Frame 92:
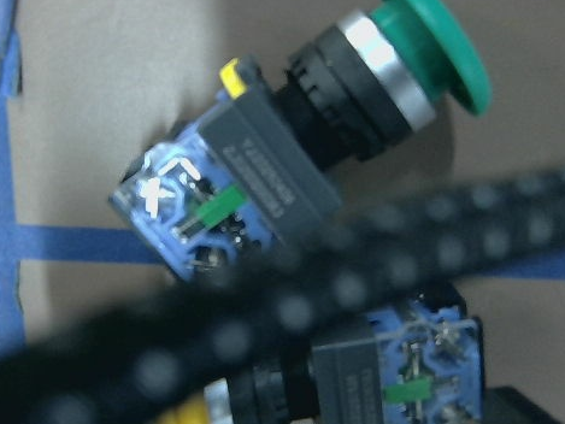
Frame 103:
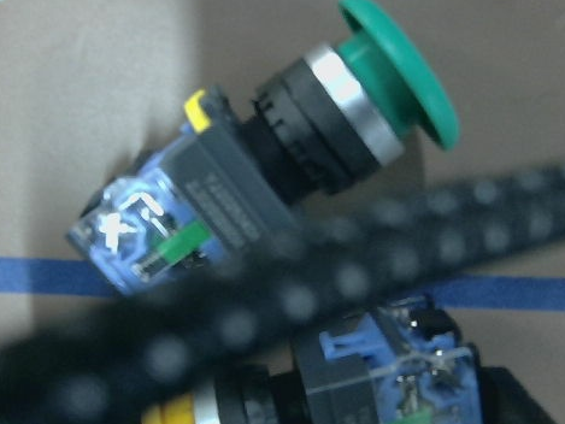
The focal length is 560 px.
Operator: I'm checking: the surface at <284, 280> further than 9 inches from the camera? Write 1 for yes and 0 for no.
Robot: 0
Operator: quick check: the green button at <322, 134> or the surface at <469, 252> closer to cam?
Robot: The green button at <322, 134>.
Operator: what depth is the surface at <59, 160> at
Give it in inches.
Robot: 6.0 inches.
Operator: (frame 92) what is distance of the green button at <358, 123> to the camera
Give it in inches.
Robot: 4.7 inches.
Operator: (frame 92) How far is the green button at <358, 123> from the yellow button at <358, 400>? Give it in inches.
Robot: 2.5 inches.
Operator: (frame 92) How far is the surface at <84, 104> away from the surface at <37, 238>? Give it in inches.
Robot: 1.7 inches.
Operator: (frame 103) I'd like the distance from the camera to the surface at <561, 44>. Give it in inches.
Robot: 5.6 inches.
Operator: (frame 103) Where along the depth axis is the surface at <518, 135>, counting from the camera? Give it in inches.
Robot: 6.0 inches.
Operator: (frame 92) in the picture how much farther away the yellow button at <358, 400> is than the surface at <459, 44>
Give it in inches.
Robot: 0.8 inches.
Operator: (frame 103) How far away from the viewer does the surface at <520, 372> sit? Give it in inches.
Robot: 7.1 inches.
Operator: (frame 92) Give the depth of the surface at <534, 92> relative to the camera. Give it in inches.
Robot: 5.8 inches.
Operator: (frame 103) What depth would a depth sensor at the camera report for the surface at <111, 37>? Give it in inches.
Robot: 5.6 inches.
